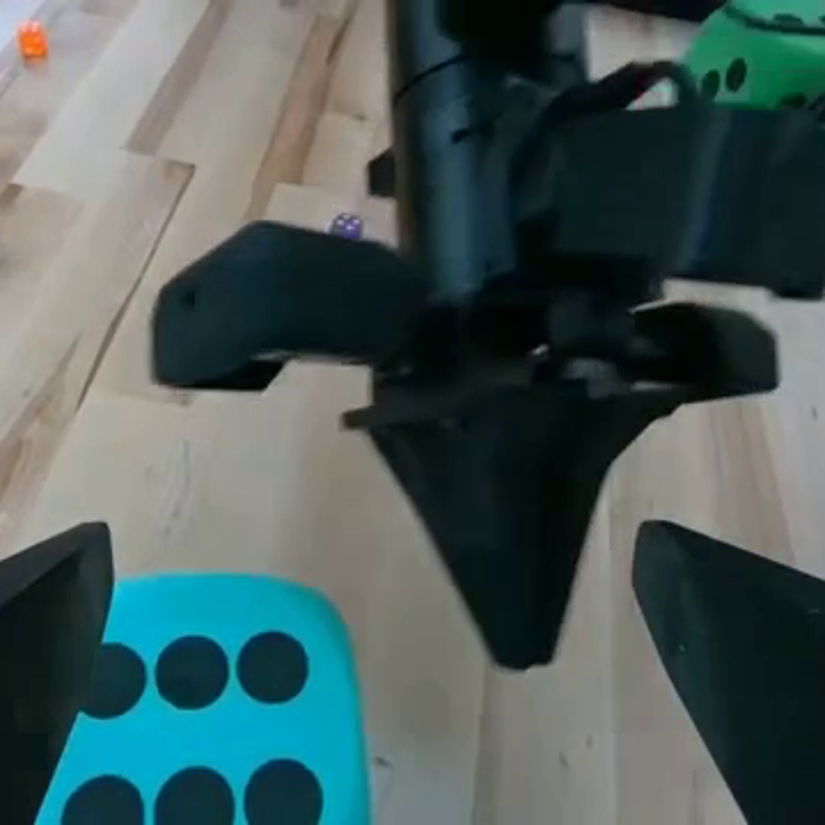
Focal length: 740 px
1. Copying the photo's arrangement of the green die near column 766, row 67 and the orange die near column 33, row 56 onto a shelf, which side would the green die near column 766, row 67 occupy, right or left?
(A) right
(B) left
(A)
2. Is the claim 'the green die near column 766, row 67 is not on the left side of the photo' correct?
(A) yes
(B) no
(A)
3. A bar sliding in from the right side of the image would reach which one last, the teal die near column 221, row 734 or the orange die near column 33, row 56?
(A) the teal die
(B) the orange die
(B)
